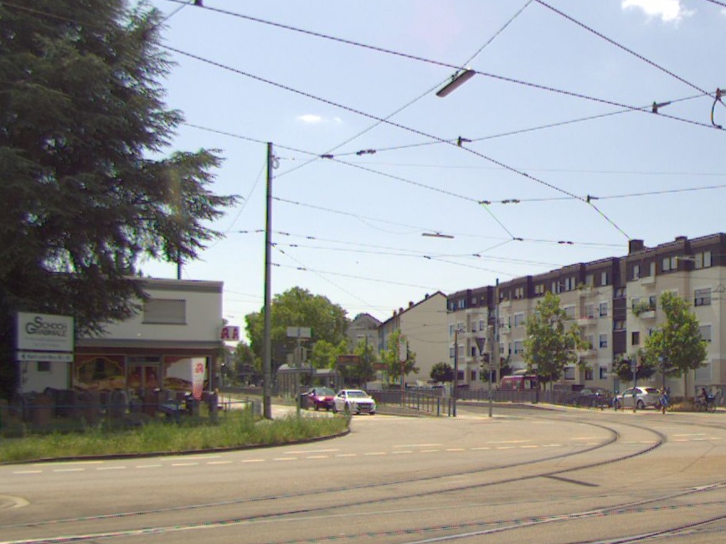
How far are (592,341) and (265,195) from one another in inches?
1730

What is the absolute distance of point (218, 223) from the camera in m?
36.9

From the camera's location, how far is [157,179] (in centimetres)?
3366

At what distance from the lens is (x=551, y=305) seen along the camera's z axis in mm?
66529

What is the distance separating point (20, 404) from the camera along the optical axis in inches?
1117

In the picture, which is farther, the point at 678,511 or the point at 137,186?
the point at 137,186

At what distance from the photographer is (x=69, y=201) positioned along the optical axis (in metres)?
29.3

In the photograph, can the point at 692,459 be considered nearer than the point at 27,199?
Yes

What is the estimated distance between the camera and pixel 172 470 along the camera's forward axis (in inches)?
578

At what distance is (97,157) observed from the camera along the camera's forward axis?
101ft

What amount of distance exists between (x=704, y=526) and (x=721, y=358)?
55.1 m

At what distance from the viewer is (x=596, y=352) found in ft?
238

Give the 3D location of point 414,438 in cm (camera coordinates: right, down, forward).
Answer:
(136, 421, 2174)

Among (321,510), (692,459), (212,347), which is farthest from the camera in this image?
(212,347)

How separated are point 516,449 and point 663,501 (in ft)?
25.2

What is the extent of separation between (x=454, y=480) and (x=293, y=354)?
26.6 m

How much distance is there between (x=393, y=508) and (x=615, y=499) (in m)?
2.87

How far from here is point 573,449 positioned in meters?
17.2

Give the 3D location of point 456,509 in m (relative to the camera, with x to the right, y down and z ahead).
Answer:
(1.08, 2.67, 9.45)

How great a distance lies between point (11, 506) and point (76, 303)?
24.8 m

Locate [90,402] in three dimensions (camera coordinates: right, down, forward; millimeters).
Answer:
(-8457, 4079, 28410)

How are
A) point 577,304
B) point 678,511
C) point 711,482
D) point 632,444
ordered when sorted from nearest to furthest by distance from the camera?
point 678,511 → point 711,482 → point 632,444 → point 577,304

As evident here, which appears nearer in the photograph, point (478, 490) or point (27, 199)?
point (478, 490)
